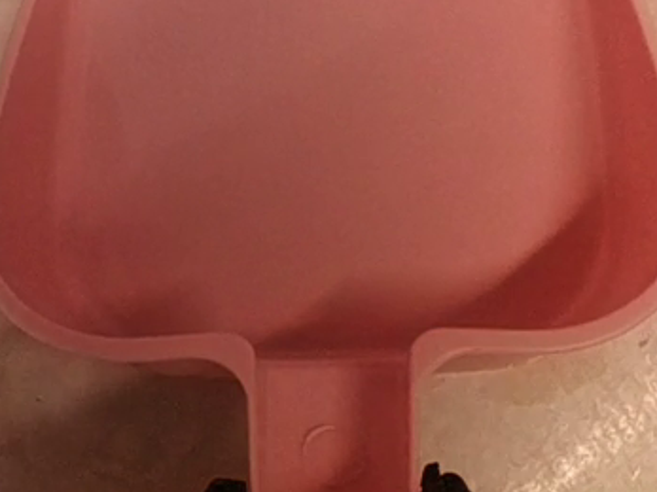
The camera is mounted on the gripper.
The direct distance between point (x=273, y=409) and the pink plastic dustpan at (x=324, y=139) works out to 0.076 m.
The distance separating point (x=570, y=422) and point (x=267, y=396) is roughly 0.083 m.
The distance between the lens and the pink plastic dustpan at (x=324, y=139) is 0.150 m.
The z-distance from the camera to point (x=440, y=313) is 0.141 m.
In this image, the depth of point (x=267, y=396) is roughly 0.092 m.
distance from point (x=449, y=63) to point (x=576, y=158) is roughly 0.037 m
